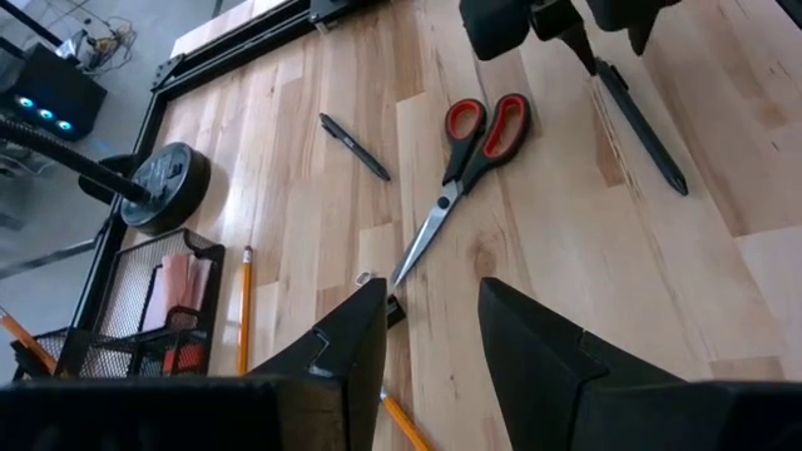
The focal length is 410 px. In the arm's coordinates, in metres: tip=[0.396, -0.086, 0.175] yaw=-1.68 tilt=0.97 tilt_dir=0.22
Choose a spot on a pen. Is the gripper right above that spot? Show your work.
Pen: at (610, 77)
Where the gripper would land: (547, 398)
Offset right in the picture ≈ 0.095 m
Offset up in the picture ≈ 0.240 m
Picture right, in the arm's axes = (cos(yaw), sin(yaw)) = (cos(-1.68), sin(-1.68)) = (-0.109, -0.994)
Picture up, in the arm's axes = (-sin(yaw), cos(yaw)) = (0.994, -0.109)
Move = offset right × picture right + offset up × picture up = 0.095 × (-0.109, -0.994) + 0.240 × (0.994, -0.109) = (0.228, -0.121) m
New position = tip + move = (0.396, -0.086) + (0.228, -0.121) = (0.624, -0.207) m
Distance to move = √(0.228² + (-0.121)²) = 0.258 m
Lined up (within 0.02 m)? 0.258 ≥ 0.02, so no
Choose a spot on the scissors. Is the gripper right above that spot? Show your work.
Scissors: at (474, 158)
Where the gripper would land: (547, 398)
Offset right in the picture ≈ -0.025 m
Offset up in the picture ≈ 0.192 m
Picture right, in the arm's axes = (cos(yaw), sin(yaw)) = (cos(-1.68), sin(-1.68)) = (-0.109, -0.994)
Picture up, in the arm's axes = (-sin(yaw), cos(yaw)) = (0.994, -0.109)
Move = offset right × picture right + offset up × picture up = -0.025 × (-0.109, -0.994) + 0.192 × (0.994, -0.109) = (0.194, 0.004) m
New position = tip + move = (0.396, -0.086) + (0.194, 0.004) = (0.590, -0.082) m
Distance to move = √(0.194² + 0.004²) = 0.194 m
Lined up (within 0.02 m)? 0.194 ≥ 0.02, so no
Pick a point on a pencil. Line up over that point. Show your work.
Pencil: at (248, 251)
Where the gripper would land: (547, 398)
Offset right in the picture ≈ -0.271 m
Offset up in the picture ≈ 0.157 m
Picture right, in the arm's axes = (cos(yaw), sin(yaw)) = (cos(-1.68), sin(-1.68)) = (-0.109, -0.994)
Picture up, in the arm's axes = (-sin(yaw), cos(yaw)) = (0.994, -0.109)
Move = offset right × picture right + offset up × picture up = -0.271 × (-0.109, -0.994) + 0.157 × (0.994, -0.109) = (0.186, 0.252) m
New position = tip + move = (0.396, -0.086) + (0.186, 0.252) = (0.582, 0.166) m
Distance to move = √(0.186² + 0.252²) = 0.313 m
Already lined up (within 0.02 m)? 0.313 ≥ 0.02, so no
